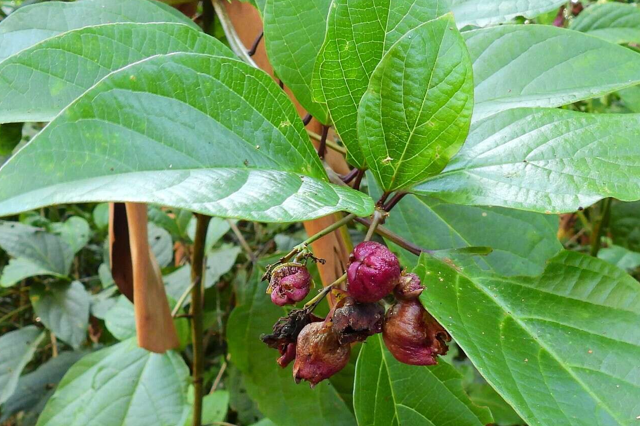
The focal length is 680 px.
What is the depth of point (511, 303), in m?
0.27
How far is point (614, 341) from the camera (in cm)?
26.2
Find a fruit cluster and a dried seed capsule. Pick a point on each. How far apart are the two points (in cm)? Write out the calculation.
Fruit cluster: at (353, 315), depth ≈ 26.3 cm
Dried seed capsule: at (414, 333), depth ≈ 26.3 cm
Gap across the image ≈ 2.5 cm
Depth gap = 26.3 − 26.3 = 0.0 cm
Straight-line distance = √(gap across the image² + depth gap²) = √(2.5² + 0.0²) = 2.5 cm
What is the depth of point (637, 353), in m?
0.26
